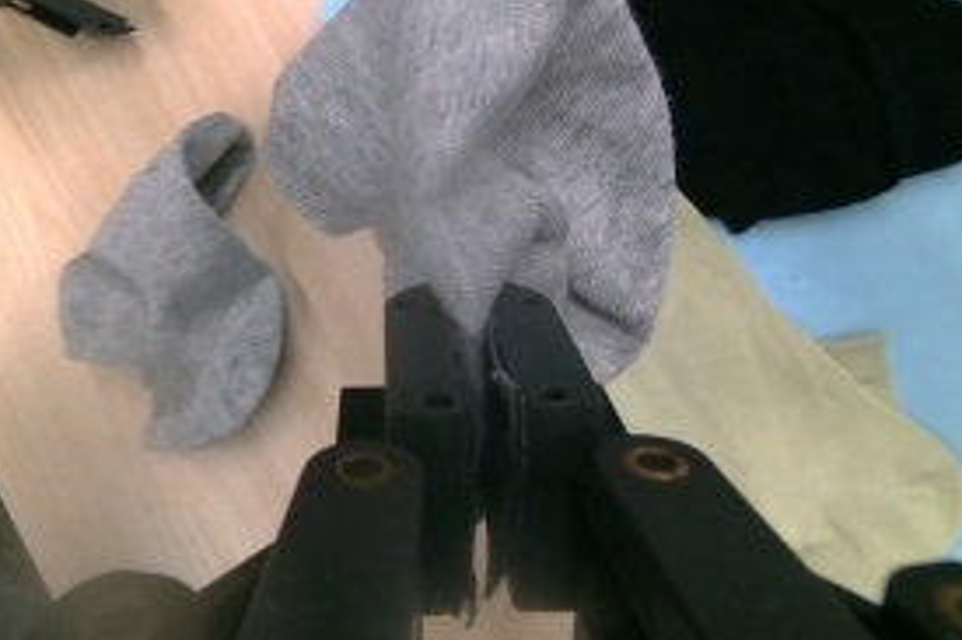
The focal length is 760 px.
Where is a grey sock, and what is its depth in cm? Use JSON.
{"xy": [169, 292], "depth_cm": 27.6}
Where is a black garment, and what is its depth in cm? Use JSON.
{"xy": [844, 82], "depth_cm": 25.5}
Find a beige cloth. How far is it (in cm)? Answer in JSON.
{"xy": [736, 386], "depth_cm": 26.8}
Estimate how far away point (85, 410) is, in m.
0.306
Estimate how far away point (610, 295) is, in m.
0.135
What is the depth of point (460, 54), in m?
0.107
